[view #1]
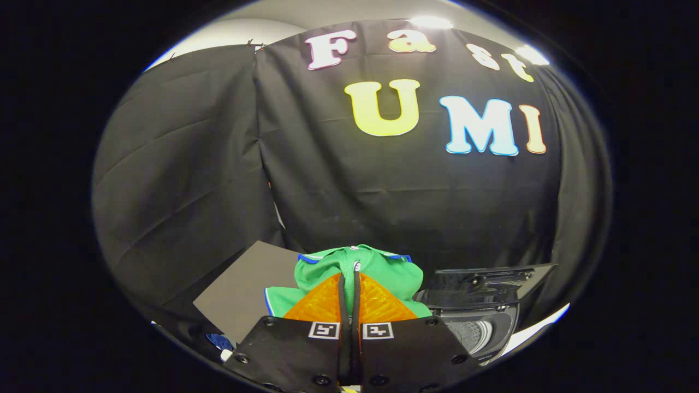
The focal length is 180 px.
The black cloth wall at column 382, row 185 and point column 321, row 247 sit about 58.2cm from each other.
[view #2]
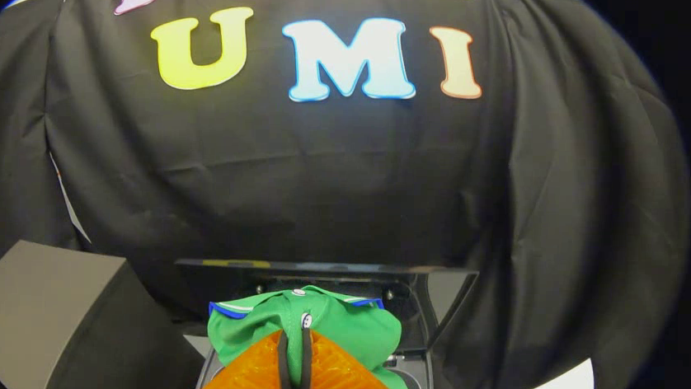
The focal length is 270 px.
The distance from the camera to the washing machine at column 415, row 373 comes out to 32.7cm.
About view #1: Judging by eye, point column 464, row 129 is 59.4cm from the camera.
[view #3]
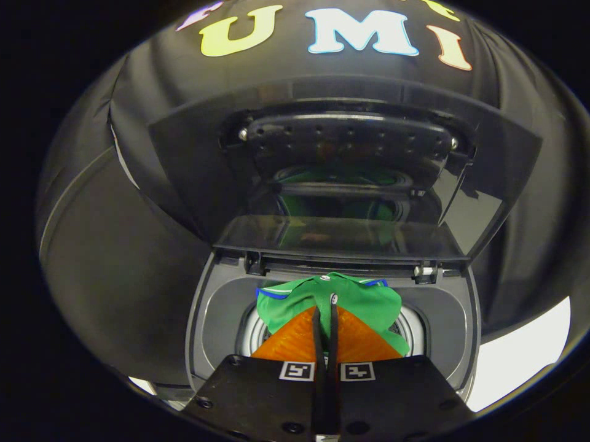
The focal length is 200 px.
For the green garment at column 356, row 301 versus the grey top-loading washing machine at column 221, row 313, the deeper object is the grey top-loading washing machine.
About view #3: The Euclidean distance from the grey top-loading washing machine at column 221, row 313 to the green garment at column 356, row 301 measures 18.8cm.
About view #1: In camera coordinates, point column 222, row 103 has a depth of 53.2cm.
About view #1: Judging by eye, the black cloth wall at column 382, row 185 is 81.9cm from the camera.
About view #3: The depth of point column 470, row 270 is 17.9cm.
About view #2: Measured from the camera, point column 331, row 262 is 91.6cm away.
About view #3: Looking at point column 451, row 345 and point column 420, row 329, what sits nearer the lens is point column 451, row 345.
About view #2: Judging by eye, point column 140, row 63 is 56.3cm from the camera.
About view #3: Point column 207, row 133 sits 14.2cm from the camera.
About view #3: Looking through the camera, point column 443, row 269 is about 20.2cm away.
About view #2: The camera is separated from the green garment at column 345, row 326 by 13.5cm.
